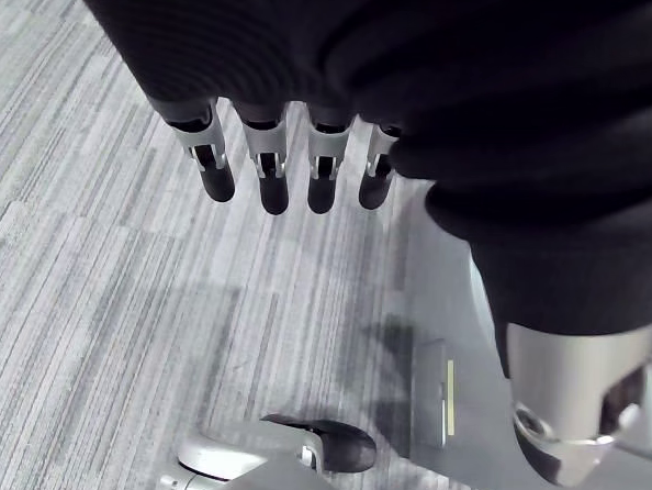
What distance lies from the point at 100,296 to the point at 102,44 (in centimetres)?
61.0

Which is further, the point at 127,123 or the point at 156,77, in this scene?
the point at 127,123

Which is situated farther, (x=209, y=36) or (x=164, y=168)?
(x=164, y=168)

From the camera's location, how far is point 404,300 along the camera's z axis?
628mm

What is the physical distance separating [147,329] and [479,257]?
608mm

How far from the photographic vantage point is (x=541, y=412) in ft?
0.22

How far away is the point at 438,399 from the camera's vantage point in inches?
17.91

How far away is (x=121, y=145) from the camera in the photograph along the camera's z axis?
69.2 cm

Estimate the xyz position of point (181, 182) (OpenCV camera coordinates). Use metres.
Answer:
(-0.287, -0.123, 0.672)

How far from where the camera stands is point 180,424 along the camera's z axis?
509 mm

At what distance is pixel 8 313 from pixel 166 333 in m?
0.24

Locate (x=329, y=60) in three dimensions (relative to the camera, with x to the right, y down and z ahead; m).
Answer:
(0.001, -0.033, 0.061)

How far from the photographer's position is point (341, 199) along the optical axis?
2.295 feet

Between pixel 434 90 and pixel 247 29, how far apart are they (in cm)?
3.6

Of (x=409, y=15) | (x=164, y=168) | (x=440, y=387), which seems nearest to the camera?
(x=409, y=15)

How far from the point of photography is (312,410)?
1.759 ft

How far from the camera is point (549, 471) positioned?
81mm

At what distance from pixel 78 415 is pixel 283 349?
1.024ft

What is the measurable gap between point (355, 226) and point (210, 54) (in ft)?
2.01

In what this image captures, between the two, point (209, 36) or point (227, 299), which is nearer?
point (209, 36)

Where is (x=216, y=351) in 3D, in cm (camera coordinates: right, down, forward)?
(-18.3, 17.8, 55.6)

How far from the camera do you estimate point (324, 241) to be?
65.7 cm

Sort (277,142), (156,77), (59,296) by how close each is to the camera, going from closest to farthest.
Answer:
(156,77) → (277,142) → (59,296)
